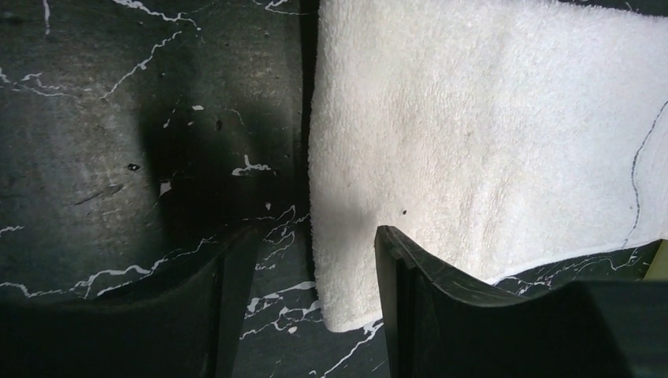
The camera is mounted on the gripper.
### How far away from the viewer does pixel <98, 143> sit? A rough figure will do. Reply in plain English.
Close to 123 millimeters.

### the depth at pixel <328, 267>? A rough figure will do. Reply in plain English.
It's roughly 163 millimeters from the lens.

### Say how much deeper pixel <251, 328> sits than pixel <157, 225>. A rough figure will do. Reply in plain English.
Pixel <251, 328> sits 32 millimeters further back.

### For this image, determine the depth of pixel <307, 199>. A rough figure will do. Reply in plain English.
Maybe 161 millimeters.

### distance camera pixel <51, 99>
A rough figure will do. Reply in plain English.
The camera is 114 millimeters from pixel <51, 99>.

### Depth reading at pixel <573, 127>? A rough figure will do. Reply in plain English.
It's about 194 millimeters away.

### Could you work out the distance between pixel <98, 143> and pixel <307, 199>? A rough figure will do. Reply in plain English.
About 85 millimeters.

